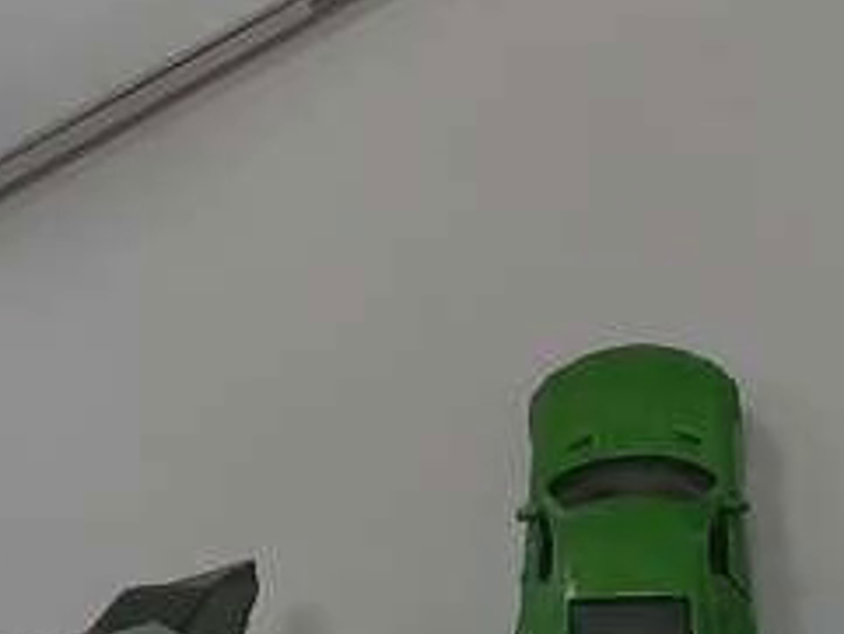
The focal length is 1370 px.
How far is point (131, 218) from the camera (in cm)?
29.8
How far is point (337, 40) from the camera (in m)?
0.334
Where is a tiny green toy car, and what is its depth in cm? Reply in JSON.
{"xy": [639, 618], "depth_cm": 19.2}
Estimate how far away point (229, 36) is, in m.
0.330
